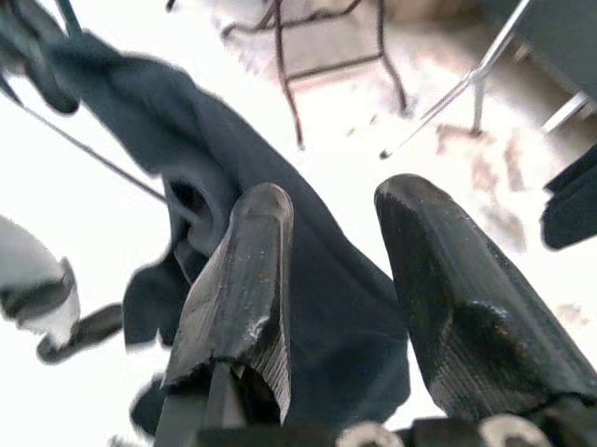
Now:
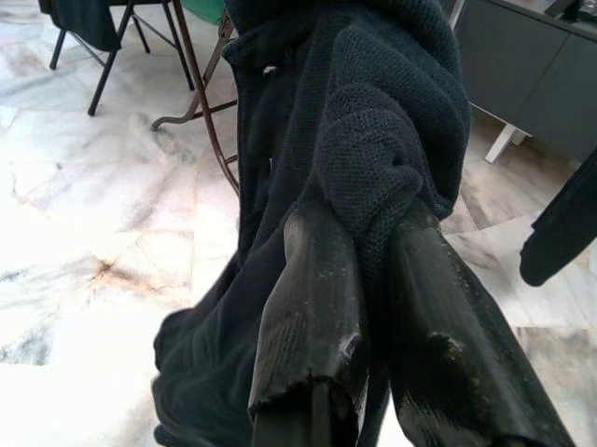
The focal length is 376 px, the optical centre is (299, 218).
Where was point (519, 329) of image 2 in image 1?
hidden
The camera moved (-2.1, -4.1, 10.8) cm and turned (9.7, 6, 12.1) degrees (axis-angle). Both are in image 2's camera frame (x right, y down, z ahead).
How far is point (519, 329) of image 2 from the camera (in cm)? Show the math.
Same point in image 1: hidden, so can't triangulate
Depth by eye: about 97.8 cm
